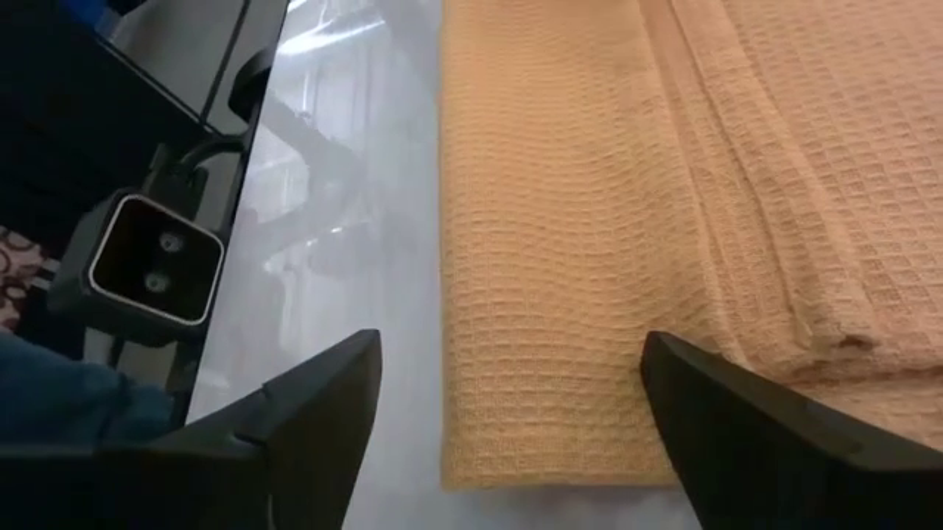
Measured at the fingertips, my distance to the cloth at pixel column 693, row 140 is seventy-six millimetres.
